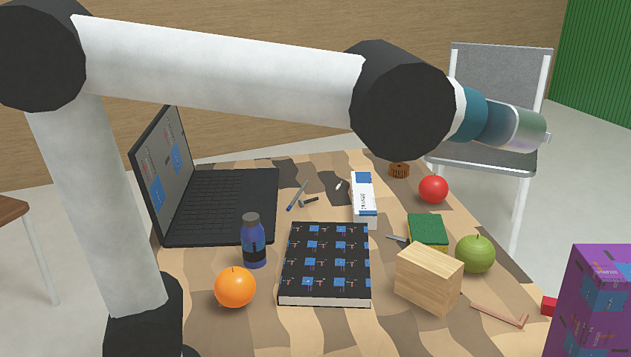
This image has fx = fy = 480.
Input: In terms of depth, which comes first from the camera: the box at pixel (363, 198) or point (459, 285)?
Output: The nearer one is point (459, 285).
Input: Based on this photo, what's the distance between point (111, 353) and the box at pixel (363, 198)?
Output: approx 59.4 cm
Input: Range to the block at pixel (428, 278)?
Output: Approximately 73.3 cm.
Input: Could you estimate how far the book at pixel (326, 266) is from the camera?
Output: 83.0 cm, roughly.
